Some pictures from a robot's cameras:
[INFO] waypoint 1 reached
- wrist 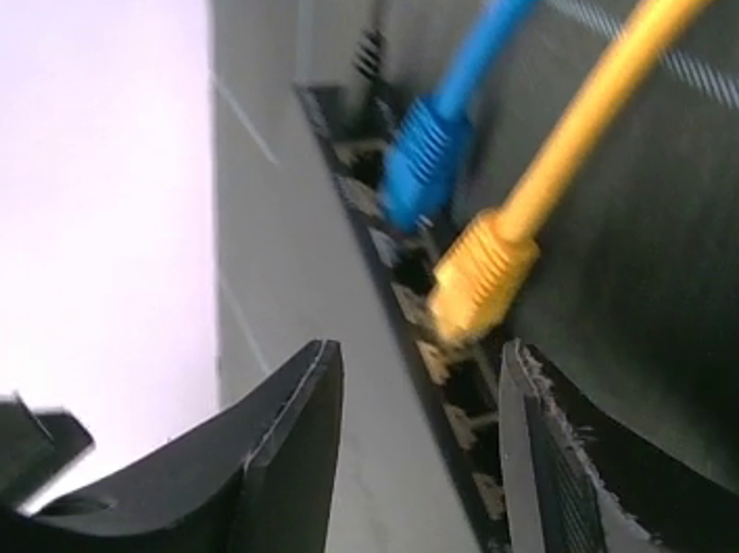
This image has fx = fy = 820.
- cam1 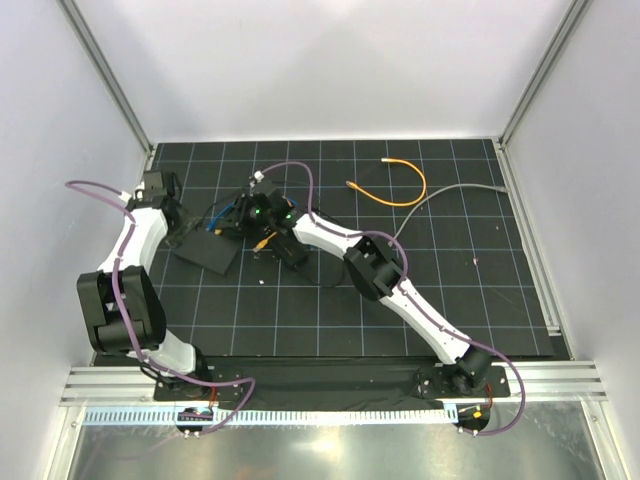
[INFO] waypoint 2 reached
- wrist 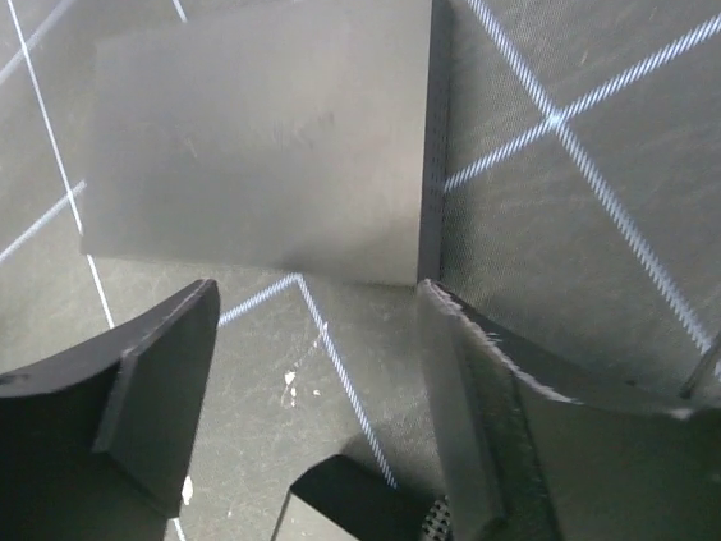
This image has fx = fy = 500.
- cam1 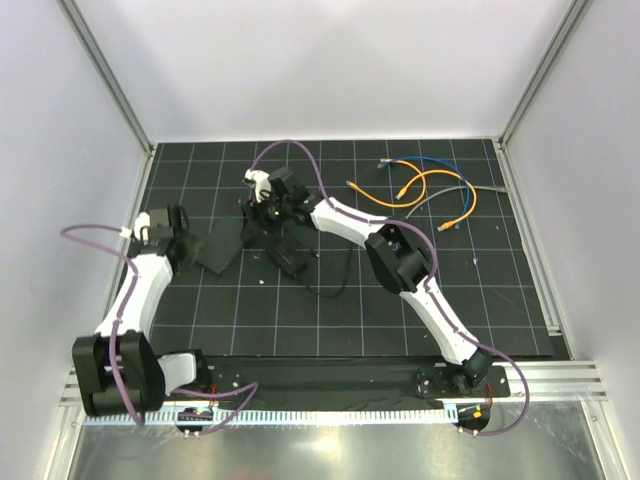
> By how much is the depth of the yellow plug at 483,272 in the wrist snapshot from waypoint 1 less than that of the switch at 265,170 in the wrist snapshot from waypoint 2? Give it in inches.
1.2 inches
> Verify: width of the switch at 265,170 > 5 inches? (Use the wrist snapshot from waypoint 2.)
no
